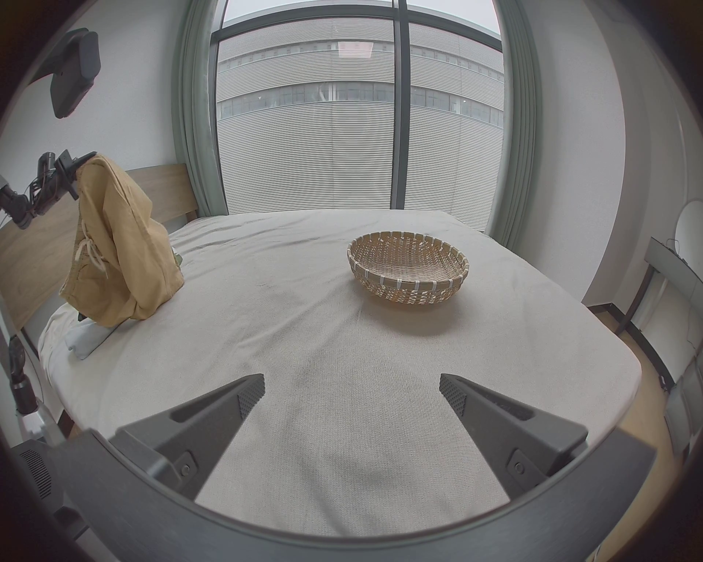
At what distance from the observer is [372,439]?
0.171 m

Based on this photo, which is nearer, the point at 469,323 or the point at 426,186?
the point at 469,323

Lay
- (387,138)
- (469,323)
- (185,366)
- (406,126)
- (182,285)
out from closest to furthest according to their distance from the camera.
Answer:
(185,366), (469,323), (182,285), (406,126), (387,138)

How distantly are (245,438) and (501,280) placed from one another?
0.658 metres

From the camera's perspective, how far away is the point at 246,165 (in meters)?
1.241

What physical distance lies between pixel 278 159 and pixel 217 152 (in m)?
0.542

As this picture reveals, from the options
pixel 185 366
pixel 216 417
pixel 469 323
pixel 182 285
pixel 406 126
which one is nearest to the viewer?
pixel 216 417

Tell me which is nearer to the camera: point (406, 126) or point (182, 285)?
point (182, 285)

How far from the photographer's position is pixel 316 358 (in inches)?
10.62

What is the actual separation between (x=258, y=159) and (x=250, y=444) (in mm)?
1675

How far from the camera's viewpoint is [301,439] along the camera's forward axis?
16.9cm

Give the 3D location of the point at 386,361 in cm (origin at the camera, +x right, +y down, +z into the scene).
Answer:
(5.2, 11.7, 26.3)

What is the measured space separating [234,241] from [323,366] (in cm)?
72.8

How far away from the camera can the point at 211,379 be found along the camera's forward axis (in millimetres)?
227

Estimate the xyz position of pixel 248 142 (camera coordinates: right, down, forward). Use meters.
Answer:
(-0.798, -1.085, 1.153)

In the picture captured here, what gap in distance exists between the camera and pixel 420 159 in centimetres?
117.9

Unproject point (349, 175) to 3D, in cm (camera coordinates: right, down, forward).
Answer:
(-0.7, -81.4, 133.0)

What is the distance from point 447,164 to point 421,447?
1609mm

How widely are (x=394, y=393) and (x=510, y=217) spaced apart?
172.2cm

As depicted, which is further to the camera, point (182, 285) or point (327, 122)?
point (327, 122)

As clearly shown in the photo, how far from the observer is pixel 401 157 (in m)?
1.149

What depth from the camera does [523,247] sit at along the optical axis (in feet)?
4.188

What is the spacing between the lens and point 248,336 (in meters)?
0.307
